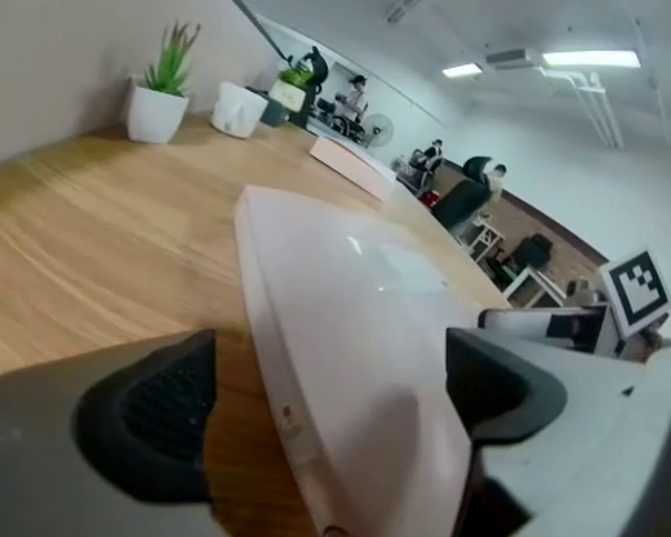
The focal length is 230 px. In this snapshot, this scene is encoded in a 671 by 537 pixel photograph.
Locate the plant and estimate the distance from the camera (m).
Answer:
(160,83), 0.172 m

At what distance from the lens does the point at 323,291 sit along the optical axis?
0.143 metres

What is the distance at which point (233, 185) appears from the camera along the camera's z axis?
251 mm

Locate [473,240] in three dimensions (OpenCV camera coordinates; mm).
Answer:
(2180, -370, 3341)

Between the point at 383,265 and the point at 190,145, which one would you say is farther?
the point at 190,145

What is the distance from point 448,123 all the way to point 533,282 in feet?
14.031

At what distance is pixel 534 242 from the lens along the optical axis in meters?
2.568

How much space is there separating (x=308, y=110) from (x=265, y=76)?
2.059ft

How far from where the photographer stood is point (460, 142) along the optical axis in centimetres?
435.6

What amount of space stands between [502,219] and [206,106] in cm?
402.4

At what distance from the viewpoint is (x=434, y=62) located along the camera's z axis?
3.599 meters

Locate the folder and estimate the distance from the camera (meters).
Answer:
(365, 323), 0.142 meters

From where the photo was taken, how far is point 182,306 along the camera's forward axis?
12.3 centimetres

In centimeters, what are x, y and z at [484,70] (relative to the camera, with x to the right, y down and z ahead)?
(252.7, -315.2, 252.8)

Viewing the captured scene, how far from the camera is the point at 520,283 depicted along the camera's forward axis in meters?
2.385

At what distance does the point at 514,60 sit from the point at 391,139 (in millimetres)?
3339

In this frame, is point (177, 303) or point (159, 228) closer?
point (177, 303)

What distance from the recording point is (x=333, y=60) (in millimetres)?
3868

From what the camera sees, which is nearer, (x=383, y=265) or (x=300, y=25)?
(x=383, y=265)

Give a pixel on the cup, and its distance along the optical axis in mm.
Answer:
[240, 110], 337 mm
